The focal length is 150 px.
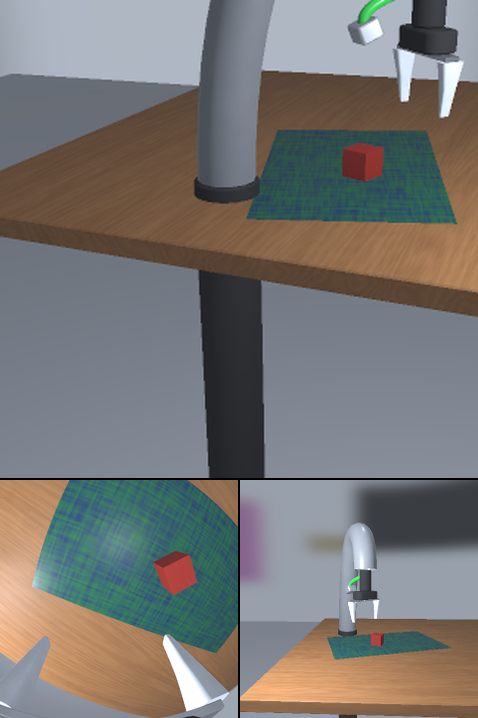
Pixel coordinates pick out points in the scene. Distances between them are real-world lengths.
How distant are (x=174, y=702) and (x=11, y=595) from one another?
0.576 meters

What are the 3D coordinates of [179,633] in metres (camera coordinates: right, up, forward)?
(0.119, -0.068, 0.267)

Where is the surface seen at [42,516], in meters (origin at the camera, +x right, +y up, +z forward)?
(-0.105, 0.117, 0.163)

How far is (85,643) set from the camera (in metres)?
0.256

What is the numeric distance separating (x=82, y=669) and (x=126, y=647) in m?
0.111

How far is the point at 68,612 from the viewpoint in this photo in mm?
228

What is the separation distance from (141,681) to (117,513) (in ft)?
1.165

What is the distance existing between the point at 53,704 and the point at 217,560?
2886mm

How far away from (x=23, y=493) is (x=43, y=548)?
97 millimetres

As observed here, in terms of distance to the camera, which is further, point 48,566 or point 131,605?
point 131,605

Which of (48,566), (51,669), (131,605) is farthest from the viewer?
(51,669)

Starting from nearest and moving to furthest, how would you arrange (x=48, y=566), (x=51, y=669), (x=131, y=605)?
(x=48, y=566) < (x=131, y=605) < (x=51, y=669)

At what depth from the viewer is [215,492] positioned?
0.164 metres

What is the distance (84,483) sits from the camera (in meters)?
0.151

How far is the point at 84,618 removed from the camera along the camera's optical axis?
0.235 m

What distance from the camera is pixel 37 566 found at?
192 mm

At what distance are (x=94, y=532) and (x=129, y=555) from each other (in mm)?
58

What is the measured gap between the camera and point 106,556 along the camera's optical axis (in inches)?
7.76

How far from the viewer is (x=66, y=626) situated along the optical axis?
23.8cm

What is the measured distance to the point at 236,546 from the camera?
0.204 metres

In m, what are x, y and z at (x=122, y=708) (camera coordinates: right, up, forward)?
(0.022, -0.362, 0.389)

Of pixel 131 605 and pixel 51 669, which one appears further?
pixel 51 669
